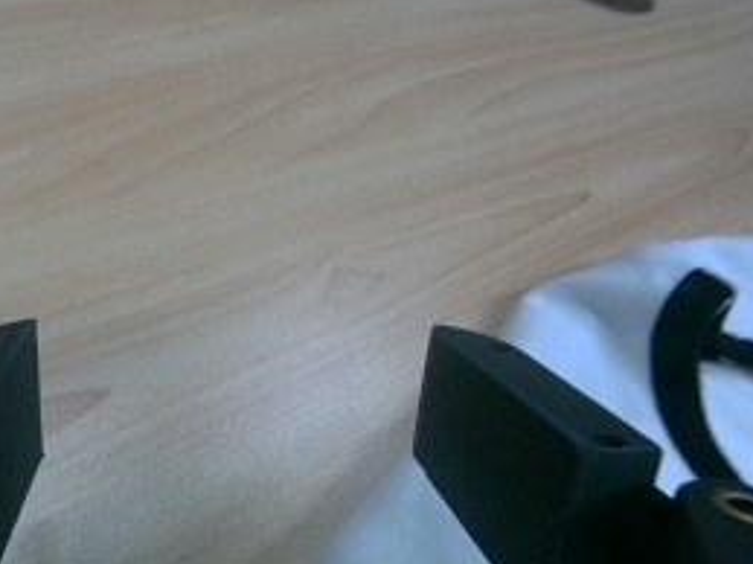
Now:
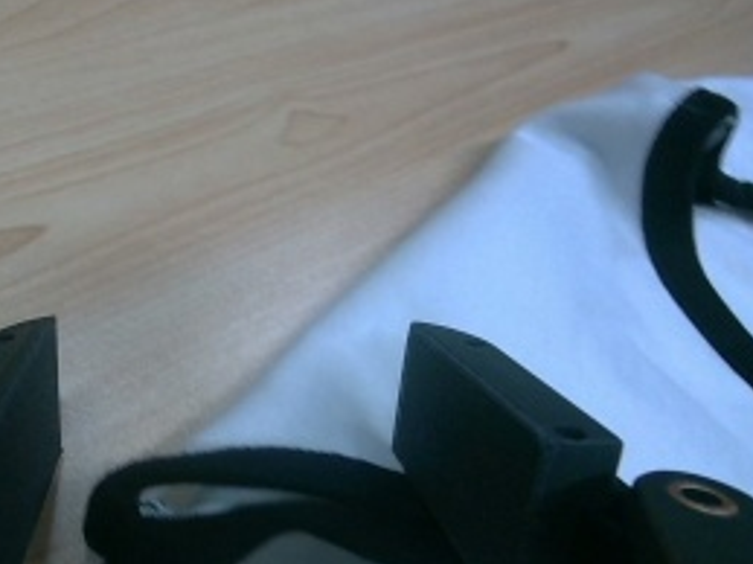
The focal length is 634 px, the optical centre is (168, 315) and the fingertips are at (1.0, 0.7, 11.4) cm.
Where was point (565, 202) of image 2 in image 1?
[579, 366]
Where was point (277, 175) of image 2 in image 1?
[322, 335]
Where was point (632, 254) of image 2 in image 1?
[642, 419]
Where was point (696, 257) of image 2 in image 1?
[703, 420]
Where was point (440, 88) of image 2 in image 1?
[471, 242]
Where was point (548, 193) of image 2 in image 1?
[563, 357]
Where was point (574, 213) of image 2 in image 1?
[588, 380]
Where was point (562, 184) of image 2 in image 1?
[576, 350]
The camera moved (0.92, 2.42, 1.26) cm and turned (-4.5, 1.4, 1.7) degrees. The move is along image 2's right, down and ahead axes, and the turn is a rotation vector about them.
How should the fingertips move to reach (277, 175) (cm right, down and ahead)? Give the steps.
In image 1: (322, 335)
Lens distortion: small
With the camera's turn undone = (322, 335) rotated by (4.5, -1.4, -1.7) degrees = (306, 281)
Parallax in y = 281 − 175 = 106 px
Pixels from centre = 281 − 315 = -34 px
Depth = (focal length × move down − pixels from centre × move ahead) / parallax = (634 × 2.42 − (-34) × 1.26) / 106 = (1534.28 − (-42.84)) / 106 = 1577.12 / 106 = 14.9 cm
Right of the camera = (x − centre x) × depth / focal length = (277 − 168) × 14.9 / 634 = 2.6 cm
Down from the camera = (y − centre y) × depth / focal length = (175 − 315) × 14.9 / 634 = -3.3 cm
From the fingertips = (right, down, depth) − fingertips = (2.6, -3.3, 14.9) − (1.0, 0.7, 11.4) = (1.6, -4.0, 3.5) cm
Between the fingers? no
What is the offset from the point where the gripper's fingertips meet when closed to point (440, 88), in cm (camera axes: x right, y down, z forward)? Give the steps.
In image 1: (471, 242)
Lens distortion: small
With the camera's turn undone = (471, 242) rotated by (4.5, -1.4, -1.7) degrees = (453, 183)
Parallax in y = 183 − 88 = 95 px
Pixels from centre = 183 − 315 = -132 px
Depth = (focal length × move down − pixels from centre × move ahead) / parallax = (634 × 2.42 − (-132) × 1.26) / 95 = (1534.28 − (-166.32)) / 95 = 1700.6 / 95 = 17.9 cm
Right of the camera = (x − centre x) × depth / focal length = (440 − 168) × 17.9 / 634 = 7.7 cm
Down from the camera = (y − centre y) × depth / focal length = (88 − 315) × 17.9 / 634 = -6.4 cm
From the fingertips = (right, down, depth) − fingertips = (7.7, -6.4, 17.9) − (1.0, 0.7, 11.4) = (6.7, -7.1, 6.5) cm
Between the fingers? no
